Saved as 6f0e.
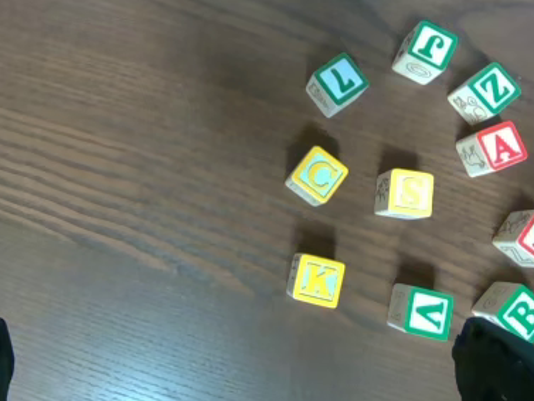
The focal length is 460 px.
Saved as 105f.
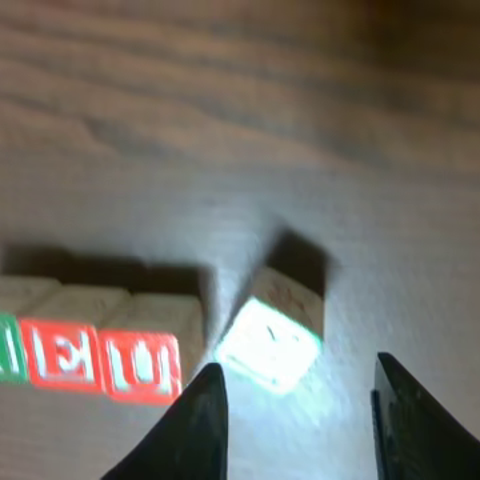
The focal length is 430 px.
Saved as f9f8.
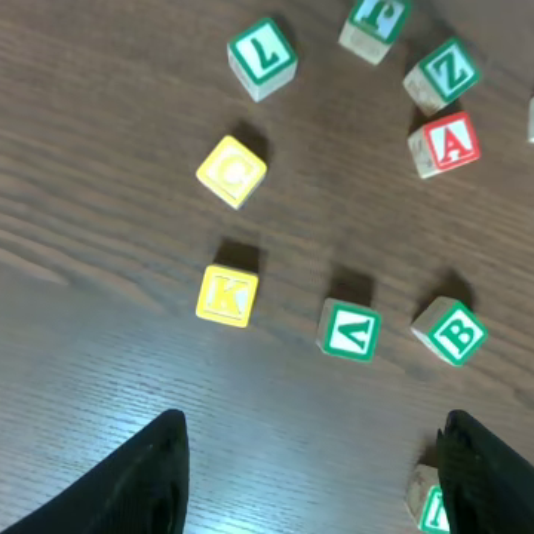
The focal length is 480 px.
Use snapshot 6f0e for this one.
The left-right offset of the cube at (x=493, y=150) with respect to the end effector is 7 inches to the right.
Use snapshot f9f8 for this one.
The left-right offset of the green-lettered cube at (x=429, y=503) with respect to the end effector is 3 inches to the right.
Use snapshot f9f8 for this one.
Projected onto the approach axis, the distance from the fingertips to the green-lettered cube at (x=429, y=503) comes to 5 inches.
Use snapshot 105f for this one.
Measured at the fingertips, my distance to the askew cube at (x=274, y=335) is 2 inches.
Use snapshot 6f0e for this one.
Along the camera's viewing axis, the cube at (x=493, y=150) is 13 inches out.
